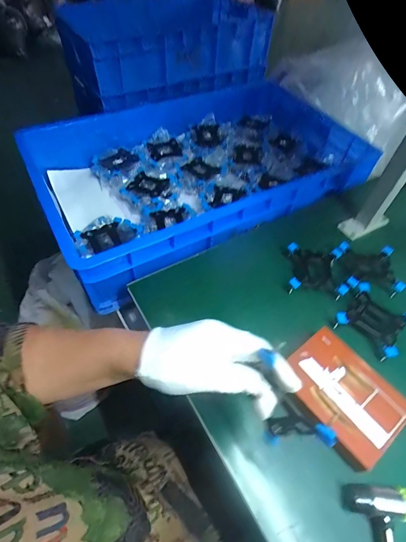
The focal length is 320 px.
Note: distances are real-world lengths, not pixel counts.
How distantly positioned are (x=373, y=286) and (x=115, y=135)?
0.646 meters

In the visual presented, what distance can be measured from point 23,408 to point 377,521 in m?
0.385

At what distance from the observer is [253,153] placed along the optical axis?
749 mm

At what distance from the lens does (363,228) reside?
0.589 m

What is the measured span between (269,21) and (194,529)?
55.79 inches

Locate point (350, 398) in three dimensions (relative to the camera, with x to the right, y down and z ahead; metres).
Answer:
(0.178, 0.153, 0.382)

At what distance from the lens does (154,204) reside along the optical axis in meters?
0.632

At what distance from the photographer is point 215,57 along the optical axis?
101.7cm

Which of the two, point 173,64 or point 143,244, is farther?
point 173,64

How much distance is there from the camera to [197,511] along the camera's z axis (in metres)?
0.456

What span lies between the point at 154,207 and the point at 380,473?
0.536m

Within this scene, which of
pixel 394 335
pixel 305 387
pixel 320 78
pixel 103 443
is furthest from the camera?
pixel 320 78

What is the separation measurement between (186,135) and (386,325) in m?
0.597

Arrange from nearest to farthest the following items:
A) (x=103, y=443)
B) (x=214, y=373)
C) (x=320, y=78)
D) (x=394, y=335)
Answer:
(x=214, y=373) → (x=394, y=335) → (x=103, y=443) → (x=320, y=78)

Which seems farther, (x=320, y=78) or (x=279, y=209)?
(x=320, y=78)

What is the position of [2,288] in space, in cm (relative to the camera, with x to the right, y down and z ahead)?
(-56.3, 4.8, 88.9)

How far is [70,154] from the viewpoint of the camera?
719 millimetres

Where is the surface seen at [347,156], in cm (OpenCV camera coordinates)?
(32.4, -25.6, 71.0)

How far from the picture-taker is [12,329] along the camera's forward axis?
14.37 inches

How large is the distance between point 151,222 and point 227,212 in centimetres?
16.4

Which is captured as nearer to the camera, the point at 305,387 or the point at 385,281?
the point at 305,387

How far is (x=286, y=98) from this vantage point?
85.1cm

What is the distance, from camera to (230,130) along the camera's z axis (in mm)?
785
